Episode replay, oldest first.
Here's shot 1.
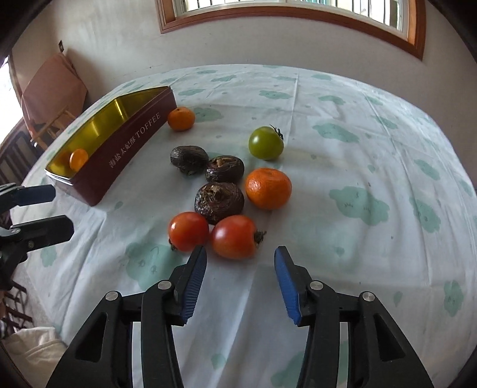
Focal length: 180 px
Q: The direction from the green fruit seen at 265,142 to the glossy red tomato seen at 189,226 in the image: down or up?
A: down
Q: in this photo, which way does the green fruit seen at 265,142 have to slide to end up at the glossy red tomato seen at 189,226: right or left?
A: left
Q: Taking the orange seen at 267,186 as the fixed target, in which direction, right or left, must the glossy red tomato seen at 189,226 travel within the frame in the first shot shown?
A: right
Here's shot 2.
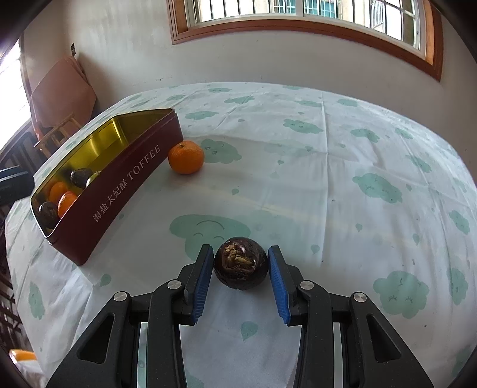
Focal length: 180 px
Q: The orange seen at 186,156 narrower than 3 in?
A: yes
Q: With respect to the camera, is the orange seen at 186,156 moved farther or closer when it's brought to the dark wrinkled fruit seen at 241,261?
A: closer
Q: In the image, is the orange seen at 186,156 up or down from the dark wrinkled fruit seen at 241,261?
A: up
